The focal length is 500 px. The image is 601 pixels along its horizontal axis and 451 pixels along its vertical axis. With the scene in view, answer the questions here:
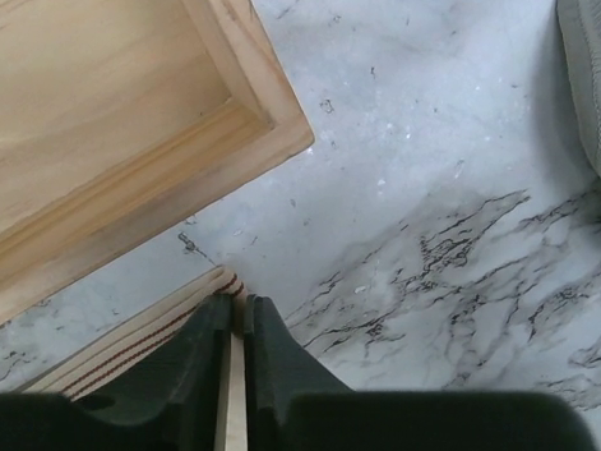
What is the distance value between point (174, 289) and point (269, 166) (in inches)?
2.86

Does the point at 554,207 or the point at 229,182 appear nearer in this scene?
the point at 229,182

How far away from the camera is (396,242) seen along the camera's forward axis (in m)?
0.163

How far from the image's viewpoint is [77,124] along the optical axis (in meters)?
0.122

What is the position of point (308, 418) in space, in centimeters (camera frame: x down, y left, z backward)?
(1.4, -0.1, -3.5)

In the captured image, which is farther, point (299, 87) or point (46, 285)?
point (299, 87)

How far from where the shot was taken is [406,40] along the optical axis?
0.461ft

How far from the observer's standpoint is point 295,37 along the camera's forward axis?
13.2 centimetres

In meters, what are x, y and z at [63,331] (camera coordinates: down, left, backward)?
(0.032, 0.072, -0.145)

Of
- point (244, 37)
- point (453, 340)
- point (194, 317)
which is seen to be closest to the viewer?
point (244, 37)

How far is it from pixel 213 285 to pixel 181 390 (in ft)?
0.250

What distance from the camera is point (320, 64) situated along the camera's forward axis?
137mm

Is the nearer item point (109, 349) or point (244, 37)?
point (244, 37)

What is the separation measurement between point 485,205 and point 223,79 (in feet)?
0.308

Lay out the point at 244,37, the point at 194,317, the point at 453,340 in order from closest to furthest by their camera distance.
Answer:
the point at 244,37
the point at 194,317
the point at 453,340

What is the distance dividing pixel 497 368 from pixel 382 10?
0.453ft

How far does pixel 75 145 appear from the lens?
12.4 centimetres

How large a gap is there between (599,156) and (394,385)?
10.0 centimetres

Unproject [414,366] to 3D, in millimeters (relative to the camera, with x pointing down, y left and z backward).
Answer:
(52, -41, -185)

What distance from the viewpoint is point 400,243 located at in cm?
16.4

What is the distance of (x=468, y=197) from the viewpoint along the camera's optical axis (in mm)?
164

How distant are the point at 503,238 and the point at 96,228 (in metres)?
0.135

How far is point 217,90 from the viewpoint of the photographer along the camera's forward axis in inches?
5.02
